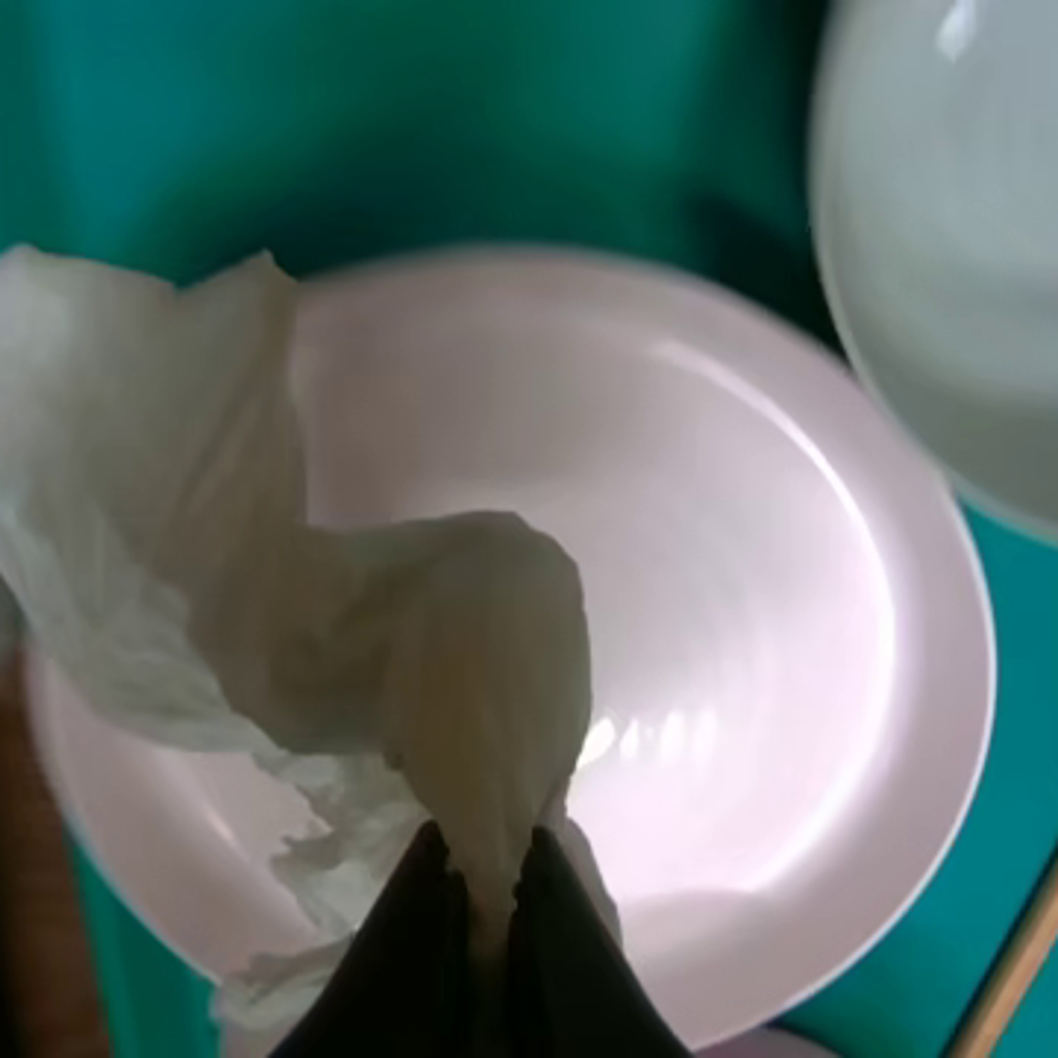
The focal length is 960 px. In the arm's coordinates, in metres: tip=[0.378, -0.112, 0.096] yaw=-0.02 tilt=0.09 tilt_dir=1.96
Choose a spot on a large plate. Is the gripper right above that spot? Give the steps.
Large plate: at (559, 386)
Spot straight below the gripper: (501, 522)
Gap right in the image ≈ 0.009 m
Gap up in the image ≈ 0.029 m
Image right, in the arm's axes = (cos(yaw), sin(yaw)) = (cos(-0.02), sin(-0.02)) = (1.000, -0.020)
Image up, in the arm's axes = (-sin(yaw), cos(yaw)) = (0.020, 1.000)
Move = gap right × image right + gap up × image up = 0.009 × (1.000, -0.020) + 0.029 × (0.020, 1.000) = (0.010, 0.029) m
New position = tip + move = (0.378, -0.112) + (0.010, 0.029) = (0.388, -0.083) m
Length of the move = √(0.010² + 0.029²) = 0.031 m
Lined up (within 0.02 m)? 0.031 ≥ 0.02, so no
